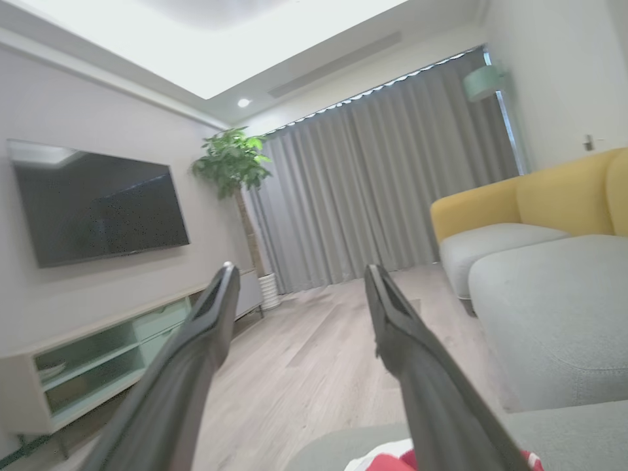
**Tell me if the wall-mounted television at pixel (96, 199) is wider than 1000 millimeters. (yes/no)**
no

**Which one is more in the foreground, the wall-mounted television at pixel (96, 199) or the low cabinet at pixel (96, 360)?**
low cabinet

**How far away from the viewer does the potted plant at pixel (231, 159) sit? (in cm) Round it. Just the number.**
318

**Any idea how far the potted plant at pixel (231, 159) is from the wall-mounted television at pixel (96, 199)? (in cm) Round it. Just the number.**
140

